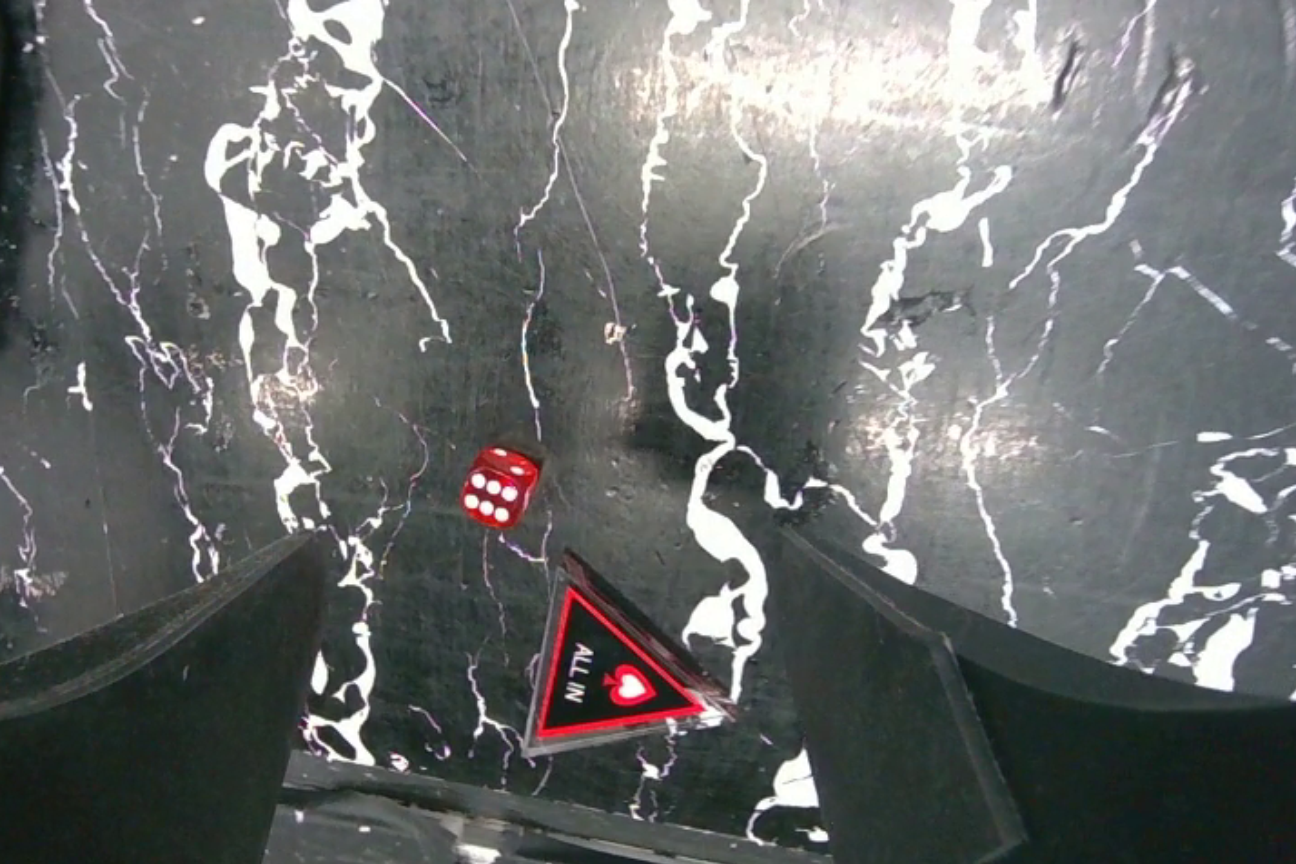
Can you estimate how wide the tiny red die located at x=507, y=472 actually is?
1.8 centimetres
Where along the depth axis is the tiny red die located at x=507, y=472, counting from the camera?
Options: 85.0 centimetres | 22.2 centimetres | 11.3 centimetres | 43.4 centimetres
22.2 centimetres
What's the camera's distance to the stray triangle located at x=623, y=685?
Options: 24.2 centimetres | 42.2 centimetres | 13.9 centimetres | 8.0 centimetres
24.2 centimetres
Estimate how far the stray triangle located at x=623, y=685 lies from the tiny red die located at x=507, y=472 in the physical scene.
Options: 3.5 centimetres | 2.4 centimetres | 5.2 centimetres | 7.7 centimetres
7.7 centimetres
